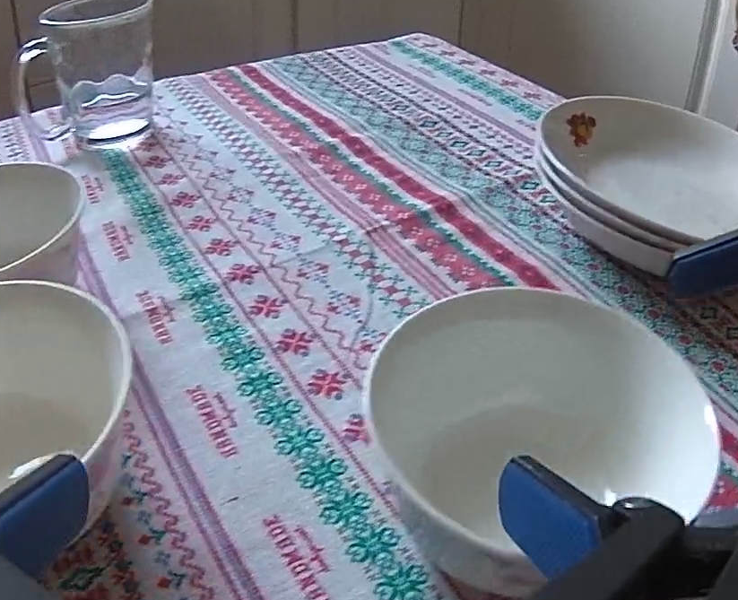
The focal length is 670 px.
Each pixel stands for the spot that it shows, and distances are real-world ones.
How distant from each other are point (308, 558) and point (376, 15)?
1129 millimetres

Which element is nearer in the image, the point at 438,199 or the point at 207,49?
the point at 438,199

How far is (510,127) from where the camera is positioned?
1.587 feet

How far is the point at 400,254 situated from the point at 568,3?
89.9cm

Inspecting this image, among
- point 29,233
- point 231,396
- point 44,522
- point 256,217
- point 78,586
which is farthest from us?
point 256,217

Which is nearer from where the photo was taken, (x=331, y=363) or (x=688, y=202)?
(x=331, y=363)

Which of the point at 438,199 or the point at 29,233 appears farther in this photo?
the point at 438,199

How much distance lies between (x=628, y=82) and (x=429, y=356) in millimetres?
938

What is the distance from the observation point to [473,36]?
1263 mm

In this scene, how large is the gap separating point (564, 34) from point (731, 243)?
1.007 meters

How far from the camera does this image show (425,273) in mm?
334

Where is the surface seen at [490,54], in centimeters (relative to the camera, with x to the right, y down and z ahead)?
(24.7, -47.9, 123.6)

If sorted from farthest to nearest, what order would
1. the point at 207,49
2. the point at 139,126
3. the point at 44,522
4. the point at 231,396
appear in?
1. the point at 207,49
2. the point at 139,126
3. the point at 231,396
4. the point at 44,522

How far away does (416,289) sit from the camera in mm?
321

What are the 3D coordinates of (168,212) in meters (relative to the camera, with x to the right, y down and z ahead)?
(-0.114, -0.051, 0.368)

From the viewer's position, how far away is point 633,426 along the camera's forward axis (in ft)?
0.712

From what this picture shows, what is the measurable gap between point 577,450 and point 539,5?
1.062 meters

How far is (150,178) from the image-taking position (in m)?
0.399

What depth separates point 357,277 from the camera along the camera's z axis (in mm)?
326

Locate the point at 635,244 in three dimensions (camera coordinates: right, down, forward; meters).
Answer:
(0.130, -0.027, 0.308)

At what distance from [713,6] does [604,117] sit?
585 millimetres

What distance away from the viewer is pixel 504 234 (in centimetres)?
36.5

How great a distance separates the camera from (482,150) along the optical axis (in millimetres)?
449
